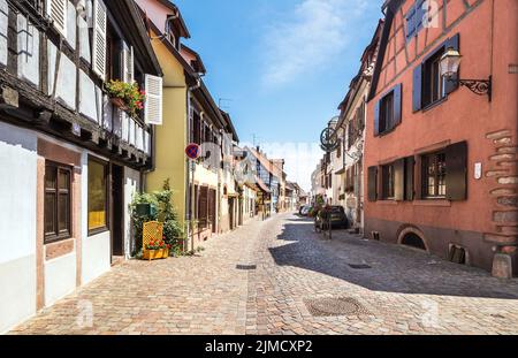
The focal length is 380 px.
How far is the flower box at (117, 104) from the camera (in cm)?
789.5
